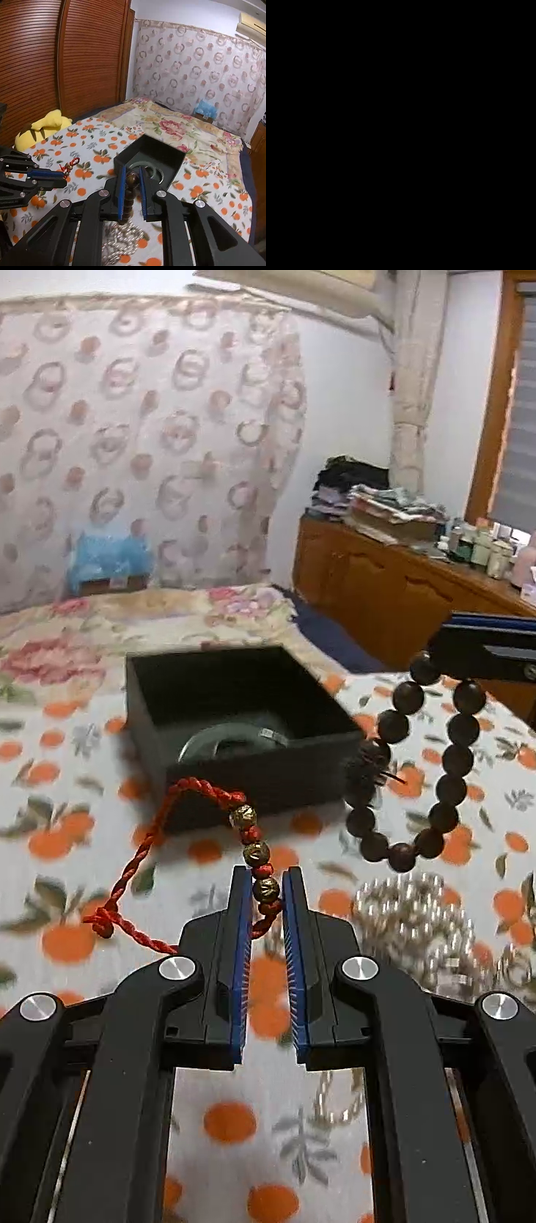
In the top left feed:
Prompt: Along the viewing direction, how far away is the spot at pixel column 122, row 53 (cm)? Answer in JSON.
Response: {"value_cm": 114.7}

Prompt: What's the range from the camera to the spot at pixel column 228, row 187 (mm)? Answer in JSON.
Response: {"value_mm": 260}

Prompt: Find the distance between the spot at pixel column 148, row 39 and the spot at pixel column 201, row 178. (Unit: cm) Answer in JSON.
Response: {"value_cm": 228.8}

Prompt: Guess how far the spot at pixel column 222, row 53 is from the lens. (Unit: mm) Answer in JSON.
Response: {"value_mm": 1235}

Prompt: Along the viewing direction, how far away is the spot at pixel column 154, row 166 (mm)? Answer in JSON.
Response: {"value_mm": 294}

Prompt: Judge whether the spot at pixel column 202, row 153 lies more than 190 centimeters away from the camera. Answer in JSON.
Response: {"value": false}

